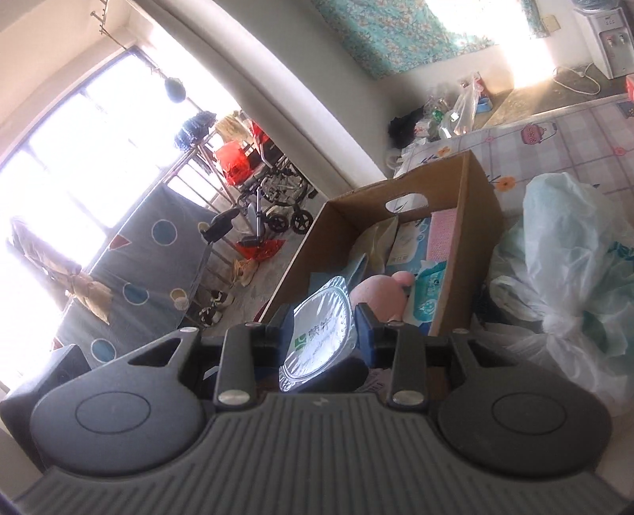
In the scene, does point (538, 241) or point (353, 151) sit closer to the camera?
point (538, 241)

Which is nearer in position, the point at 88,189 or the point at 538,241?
the point at 538,241

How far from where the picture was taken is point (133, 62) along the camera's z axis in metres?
2.136

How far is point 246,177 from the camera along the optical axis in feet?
7.039

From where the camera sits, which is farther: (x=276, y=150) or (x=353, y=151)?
(x=276, y=150)

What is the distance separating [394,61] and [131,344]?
2.611m

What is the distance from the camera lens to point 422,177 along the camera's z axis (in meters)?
0.405

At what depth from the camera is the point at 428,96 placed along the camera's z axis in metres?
1.675

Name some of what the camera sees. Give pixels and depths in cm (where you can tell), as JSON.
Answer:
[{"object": "tissue pack", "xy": [432, 293]}, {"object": "knotted plastic bag", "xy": [566, 277], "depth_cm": 16.6}]

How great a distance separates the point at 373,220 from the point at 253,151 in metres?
1.833

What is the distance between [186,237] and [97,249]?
0.792 meters

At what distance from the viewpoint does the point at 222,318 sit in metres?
2.199

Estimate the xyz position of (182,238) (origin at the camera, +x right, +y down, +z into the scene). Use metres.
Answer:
(-1.107, -0.024, 2.183)

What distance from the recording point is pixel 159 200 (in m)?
2.112

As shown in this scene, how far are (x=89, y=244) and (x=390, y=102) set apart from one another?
2552mm

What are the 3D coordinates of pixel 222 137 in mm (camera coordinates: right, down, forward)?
(-925, -973, 2545)

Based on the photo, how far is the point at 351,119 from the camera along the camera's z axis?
1.598 m

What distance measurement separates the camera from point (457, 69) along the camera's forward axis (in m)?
1.456
